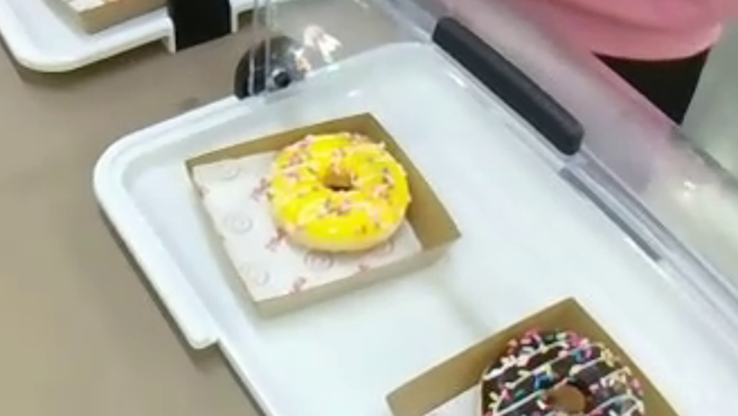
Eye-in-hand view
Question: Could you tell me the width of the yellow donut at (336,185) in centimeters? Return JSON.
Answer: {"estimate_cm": 9.1}

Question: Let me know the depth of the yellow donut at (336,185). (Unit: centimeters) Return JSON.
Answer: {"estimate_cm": 54.9}

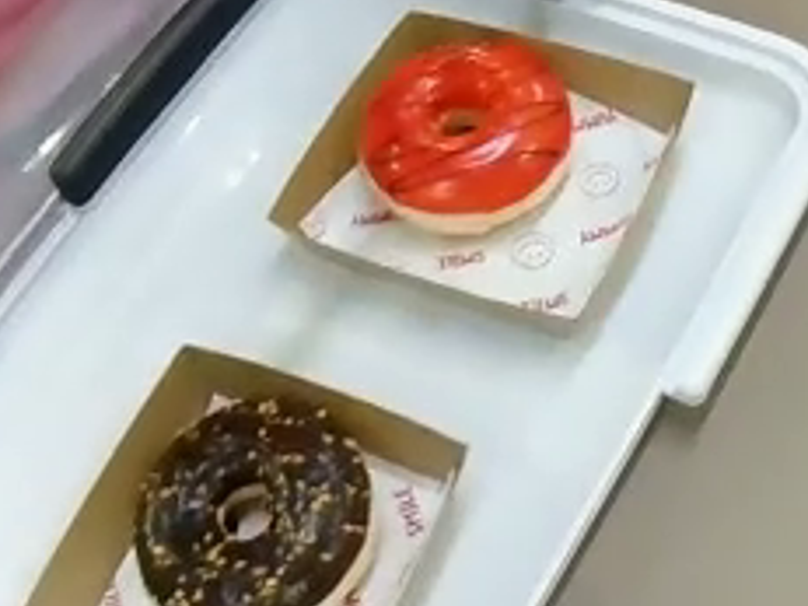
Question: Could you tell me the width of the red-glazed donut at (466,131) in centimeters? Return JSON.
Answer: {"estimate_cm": 8.8}

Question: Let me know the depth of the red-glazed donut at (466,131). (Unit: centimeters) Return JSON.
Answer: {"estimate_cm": 52.7}

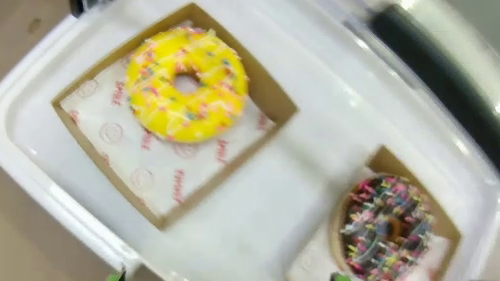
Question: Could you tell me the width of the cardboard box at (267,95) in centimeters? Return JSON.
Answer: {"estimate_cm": 14.5}

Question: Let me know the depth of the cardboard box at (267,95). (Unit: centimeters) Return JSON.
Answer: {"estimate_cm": 28.2}

